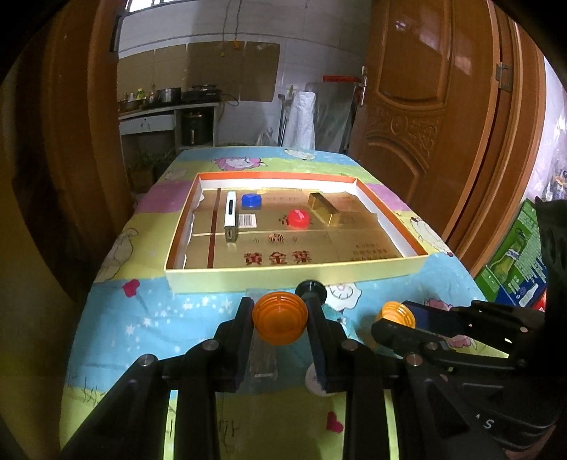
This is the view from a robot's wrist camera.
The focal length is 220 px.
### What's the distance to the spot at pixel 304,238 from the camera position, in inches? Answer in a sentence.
The spot at pixel 304,238 is at a depth of 10.7 in.

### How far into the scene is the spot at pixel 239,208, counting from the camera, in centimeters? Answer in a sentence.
The estimated depth of the spot at pixel 239,208 from the camera is 30.9 cm.

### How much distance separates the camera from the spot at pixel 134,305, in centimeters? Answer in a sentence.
The camera sees the spot at pixel 134,305 at a depth of 16.9 cm.

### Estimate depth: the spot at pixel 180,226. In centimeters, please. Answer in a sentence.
From the lens, the spot at pixel 180,226 is about 23.1 cm away.

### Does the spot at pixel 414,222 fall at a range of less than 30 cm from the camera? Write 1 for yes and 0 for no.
0

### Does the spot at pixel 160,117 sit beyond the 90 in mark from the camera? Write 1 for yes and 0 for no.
0

